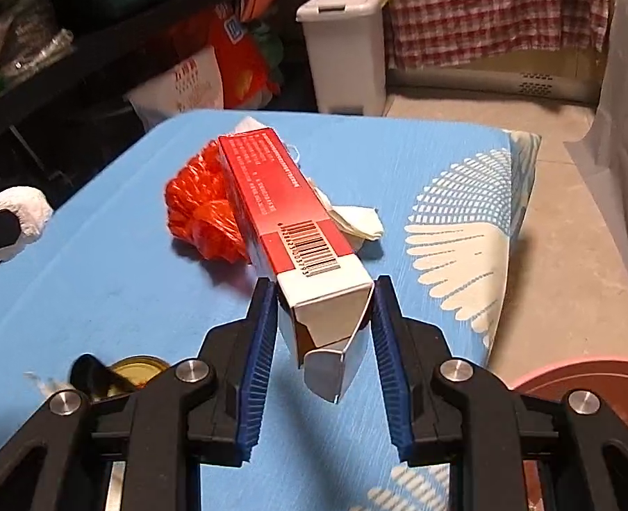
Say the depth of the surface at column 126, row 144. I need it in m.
The distance between the lens and the surface at column 126, row 144 is 0.662m.
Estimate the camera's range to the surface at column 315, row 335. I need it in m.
Relative to the camera, the surface at column 315, row 335 sits at a depth of 0.111m.
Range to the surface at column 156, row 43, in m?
The surface at column 156, row 43 sits 0.694m from the camera.
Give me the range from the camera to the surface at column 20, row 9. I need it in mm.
The camera sees the surface at column 20, row 9 at a depth of 387mm.
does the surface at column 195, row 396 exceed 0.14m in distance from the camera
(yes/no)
no
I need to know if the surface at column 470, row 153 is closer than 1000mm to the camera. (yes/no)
yes
